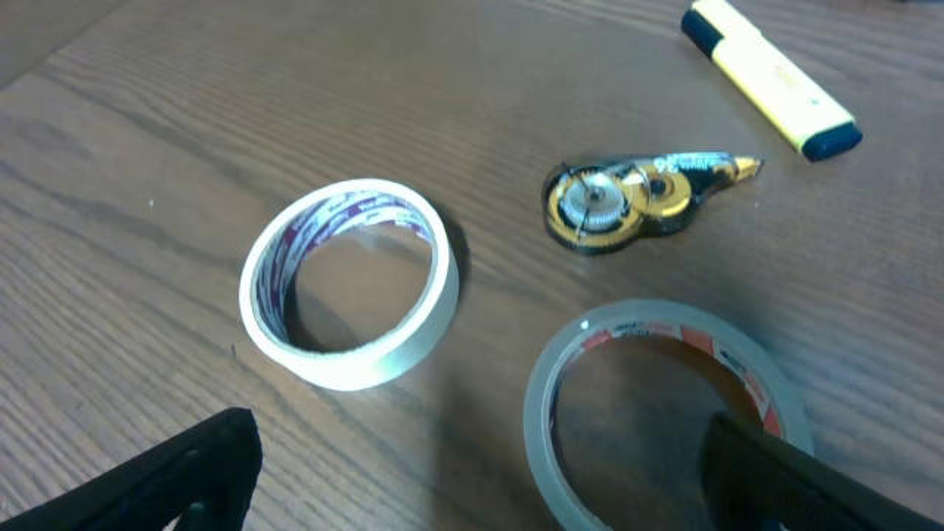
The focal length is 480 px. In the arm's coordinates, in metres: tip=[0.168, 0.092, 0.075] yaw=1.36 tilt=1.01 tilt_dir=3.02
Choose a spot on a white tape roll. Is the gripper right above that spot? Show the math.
White tape roll: at (362, 201)
Going straight down, the gripper lands at: (506, 487)
Error right in the picture ~ -0.064 m
Error up in the picture ~ 0.123 m
Picture right, in the arm's axes = (cos(yaw), sin(yaw)) = (cos(1.36), sin(1.36)) = (0.209, 0.978)
Picture up, in the arm's axes = (-sin(yaw), cos(yaw)) = (-0.978, 0.209)
Move = error right * picture right + error up * picture up = -0.064 * (0.209, 0.978) + 0.123 * (-0.978, 0.209) = (-0.134, -0.037) m
Goal = tip + move = (0.168, 0.092) + (-0.134, -0.037) = (0.034, 0.055) m
Length of the move = sqrt((-0.134)**2 + (-0.037)**2) = 0.139 m
Lined up (within 0.02 m)? 0.139 >= 0.02, so no
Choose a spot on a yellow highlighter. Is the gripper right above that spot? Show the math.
Yellow highlighter: at (807, 115)
Going straight down, the gripper lands at: (506, 487)
Error right in the picture ~ 0.143 m
Error up in the picture ~ 0.152 m
Picture right, in the arm's axes = (cos(yaw), sin(yaw)) = (cos(1.36), sin(1.36)) = (0.209, 0.978)
Picture up, in the arm's axes = (-sin(yaw), cos(yaw)) = (-0.978, 0.209)
Move = error right * picture right + error up * picture up = 0.143 * (0.209, 0.978) + 0.152 * (-0.978, 0.209) = (-0.119, 0.172) m
Goal = tip + move = (0.168, 0.092) + (-0.119, 0.172) = (0.049, 0.264) m
Length of the move = sqrt((-0.119)**2 + 0.172**2) = 0.209 m
Lined up (within 0.02 m)? 0.209 >= 0.02, so no
